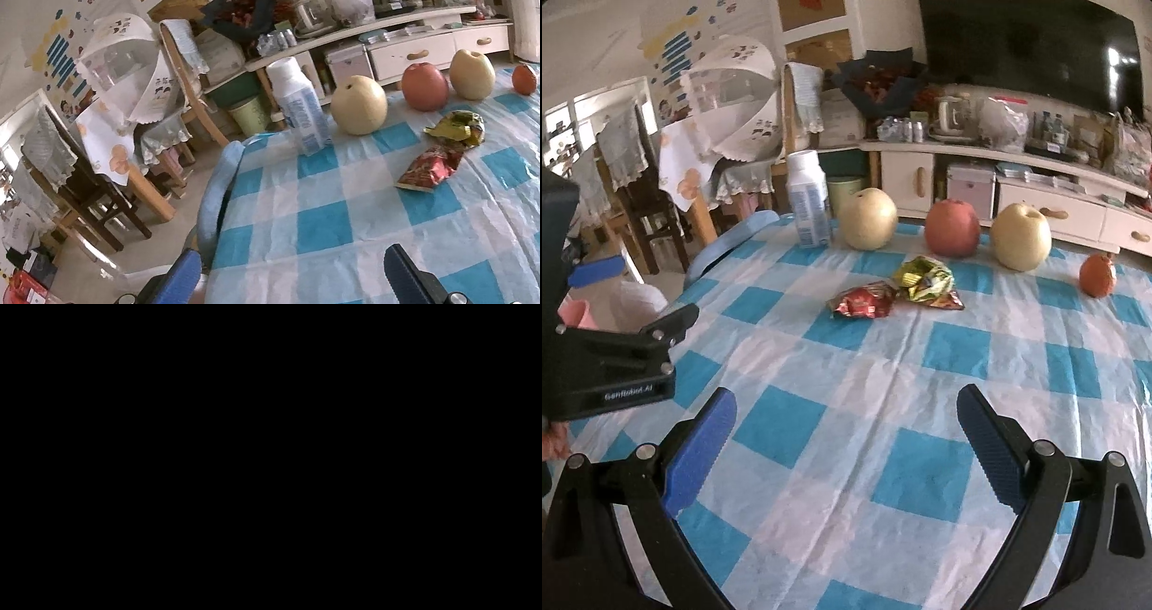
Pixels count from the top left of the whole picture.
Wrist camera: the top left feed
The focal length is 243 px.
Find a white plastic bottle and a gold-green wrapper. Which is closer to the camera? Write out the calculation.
White plastic bottle: at (300, 106), depth ~ 29.2 cm
Gold-green wrapper: at (457, 126), depth ~ 20.1 cm
Compare the depths: 20.1 < 29.2
Closer: gold-green wrapper
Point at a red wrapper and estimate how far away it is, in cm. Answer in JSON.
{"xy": [430, 167], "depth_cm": 20.1}
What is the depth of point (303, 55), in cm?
112.9
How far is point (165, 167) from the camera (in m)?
1.372
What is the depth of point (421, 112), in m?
0.309
